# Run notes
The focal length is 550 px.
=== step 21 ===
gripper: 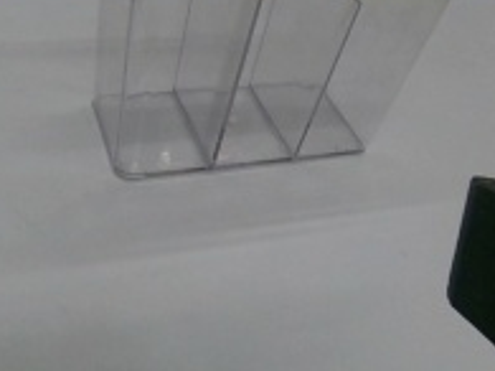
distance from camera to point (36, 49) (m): 0.279
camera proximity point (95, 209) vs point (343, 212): point (95, 209)
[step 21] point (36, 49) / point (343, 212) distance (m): 0.176
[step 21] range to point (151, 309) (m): 0.191
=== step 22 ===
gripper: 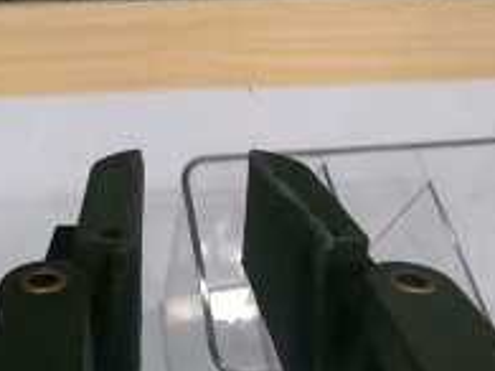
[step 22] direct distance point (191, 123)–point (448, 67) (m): 0.178
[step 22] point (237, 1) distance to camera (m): 0.367
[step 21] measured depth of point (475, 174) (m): 0.286
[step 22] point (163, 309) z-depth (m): 0.235
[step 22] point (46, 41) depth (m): 0.320
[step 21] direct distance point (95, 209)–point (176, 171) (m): 0.042
